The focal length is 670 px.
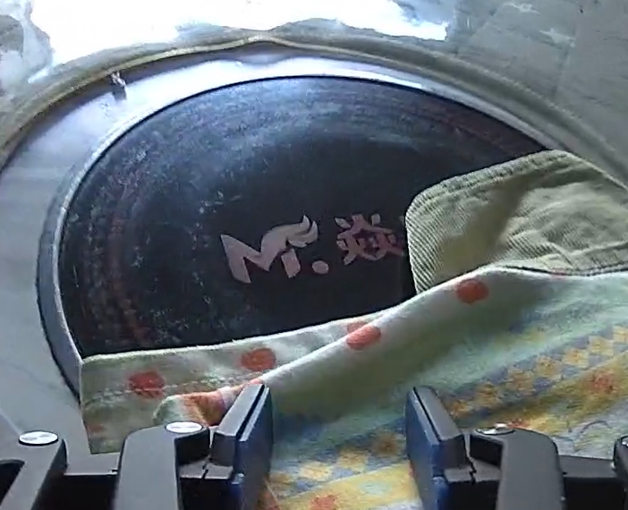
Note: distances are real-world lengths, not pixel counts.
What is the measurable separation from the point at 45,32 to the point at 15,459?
300 mm

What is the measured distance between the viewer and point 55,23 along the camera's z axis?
1.099 ft

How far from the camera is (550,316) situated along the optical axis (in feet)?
0.639

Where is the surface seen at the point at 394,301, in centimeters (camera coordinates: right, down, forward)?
(2.7, 1.6, 22.7)

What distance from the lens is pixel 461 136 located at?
12.06 inches

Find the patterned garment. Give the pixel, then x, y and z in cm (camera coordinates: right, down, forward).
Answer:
(604, 381), at (8.3, 3.7, 17.7)

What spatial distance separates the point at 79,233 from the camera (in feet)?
0.754

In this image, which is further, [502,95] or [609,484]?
[502,95]

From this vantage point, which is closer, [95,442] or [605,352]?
[95,442]

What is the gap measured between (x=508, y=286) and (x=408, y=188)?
8.7 cm

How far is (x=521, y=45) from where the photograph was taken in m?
0.387

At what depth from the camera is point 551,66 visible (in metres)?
0.371

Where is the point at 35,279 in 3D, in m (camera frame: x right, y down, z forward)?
(-0.094, 0.009, 0.211)

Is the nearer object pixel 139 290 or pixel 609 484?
pixel 609 484

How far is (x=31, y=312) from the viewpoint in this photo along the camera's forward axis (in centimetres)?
20.2

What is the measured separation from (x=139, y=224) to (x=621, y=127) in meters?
0.256

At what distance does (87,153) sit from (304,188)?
0.091 m

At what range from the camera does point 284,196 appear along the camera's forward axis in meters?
0.259
